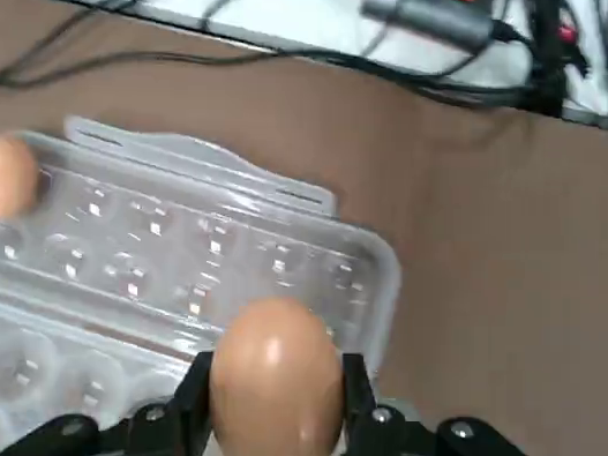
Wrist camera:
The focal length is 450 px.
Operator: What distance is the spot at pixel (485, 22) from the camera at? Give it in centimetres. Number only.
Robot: 32
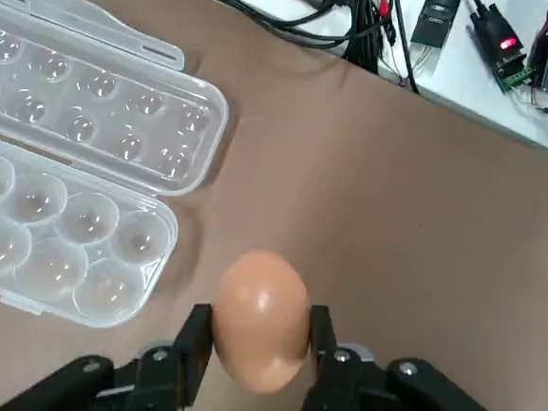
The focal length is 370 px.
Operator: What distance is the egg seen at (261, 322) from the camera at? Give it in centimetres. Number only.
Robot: 14
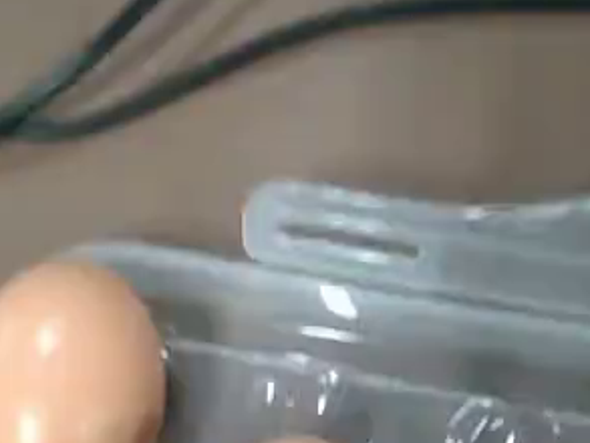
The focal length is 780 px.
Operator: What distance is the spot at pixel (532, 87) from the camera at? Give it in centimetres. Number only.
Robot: 21
